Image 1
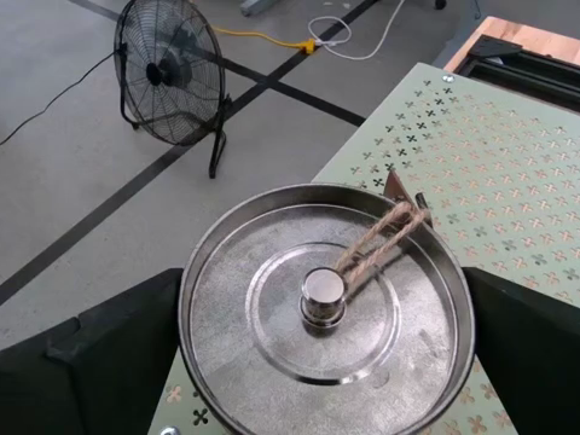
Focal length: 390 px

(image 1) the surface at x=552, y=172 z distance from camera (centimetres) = 24.5
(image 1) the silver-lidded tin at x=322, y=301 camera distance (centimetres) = 9.5
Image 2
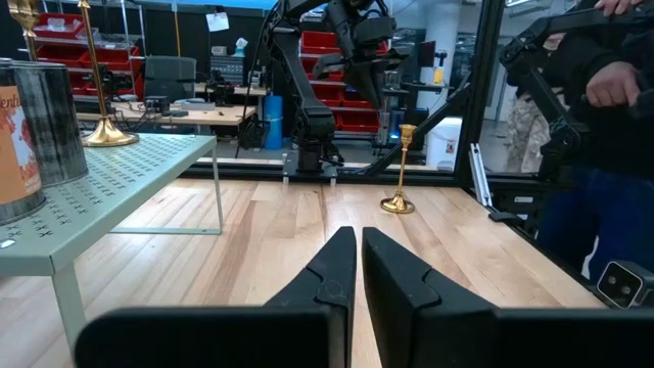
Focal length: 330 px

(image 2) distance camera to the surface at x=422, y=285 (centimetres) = 6.6
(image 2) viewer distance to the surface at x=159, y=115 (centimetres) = 197.1
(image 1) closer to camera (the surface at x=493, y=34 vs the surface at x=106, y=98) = surface at x=493, y=34
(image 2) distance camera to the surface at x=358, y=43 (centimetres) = 55.3
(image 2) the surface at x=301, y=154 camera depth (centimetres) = 74.6
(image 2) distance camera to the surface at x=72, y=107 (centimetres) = 26.7
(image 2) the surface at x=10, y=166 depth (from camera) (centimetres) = 19.2
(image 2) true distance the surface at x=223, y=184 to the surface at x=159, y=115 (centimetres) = 154.5
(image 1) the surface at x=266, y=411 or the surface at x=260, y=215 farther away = surface at x=260, y=215
